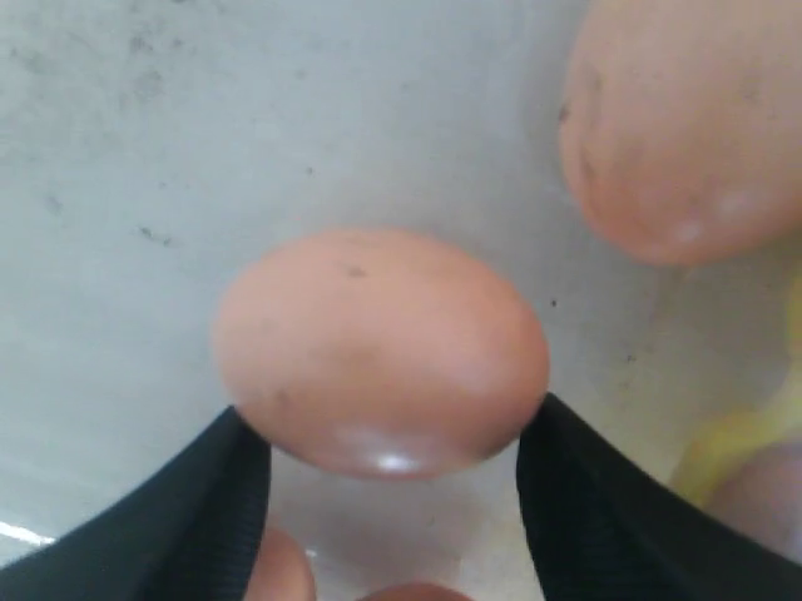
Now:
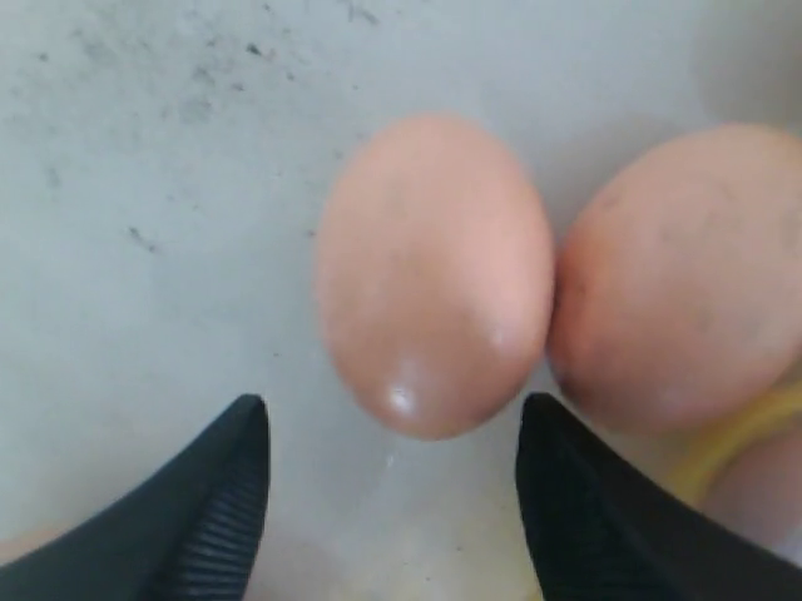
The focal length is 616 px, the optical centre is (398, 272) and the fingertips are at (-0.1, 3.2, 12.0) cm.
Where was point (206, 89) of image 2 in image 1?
[149, 59]
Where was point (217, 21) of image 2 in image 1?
out of view
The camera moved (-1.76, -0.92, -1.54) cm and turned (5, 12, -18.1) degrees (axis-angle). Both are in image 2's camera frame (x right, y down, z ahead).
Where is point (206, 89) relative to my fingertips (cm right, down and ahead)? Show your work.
Match in image 1: (149, 59)
Lens distortion: small
Corrected for the turn = (149, 59) rotated by (-5, -12, 18.1) degrees = (76, 7)
Disparity in x = 76 - 206 = -130 px
Pixels from centre = 76 - 398 = -322 px
Depth = (focal length * move right - pixels from centre * move ahead) / disparity = (616 * (-1.76) - (-322) * (-1.54)) / (-130) = (-1084.16 - 495.88) / (-130) = -1580.04 / (-130) = 12.2 cm
Right of the camera = (x - centre x) * depth / focal length = (206 - 398) * 12.2 / 616 = -3.8 cm
Down from the camera = (y - centre y) * depth / focal length = (89 - 272) * 12.2 / 616 = -3.6 cm
Offset = (right, down, depth) - fingertips = (-3.8, -3.6, 12.2) - (-0.1, 3.2, 12.0) = (-3.7, -6.8, 0.2) cm
Between the fingers? no
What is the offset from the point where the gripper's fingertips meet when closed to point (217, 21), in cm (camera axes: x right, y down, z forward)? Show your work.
Match in image 1: out of view, so can't triangulate
Estimated depth ≈ 11.9 cm
Right of the camera = (x - centre x) * depth / focal length = (217 - 398) * 11.9 / 616 = -3.5 cm
Down from the camera = (y - centre y) * depth / focal length = (21 - 272) * 11.9 / 616 = -4.8 cm
Offset = (right, down, depth) - fingertips = (-3.5, -4.8, 11.9) - (-0.1, 3.2, 12.0) = (-3.4, -8.0, -0.1) cm
Between the fingers? no
